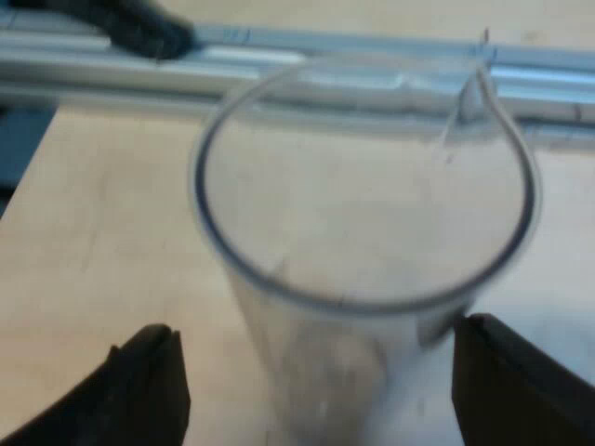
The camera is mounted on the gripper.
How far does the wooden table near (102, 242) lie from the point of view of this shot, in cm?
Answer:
20.8 centimetres
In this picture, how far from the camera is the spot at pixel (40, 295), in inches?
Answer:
7.7 inches
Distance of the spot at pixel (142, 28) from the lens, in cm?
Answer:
21.7 centimetres
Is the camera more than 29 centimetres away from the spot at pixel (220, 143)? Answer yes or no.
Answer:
no
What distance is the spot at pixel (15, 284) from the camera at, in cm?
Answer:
19.9 centimetres
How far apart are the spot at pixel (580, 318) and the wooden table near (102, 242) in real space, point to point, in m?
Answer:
0.170 metres
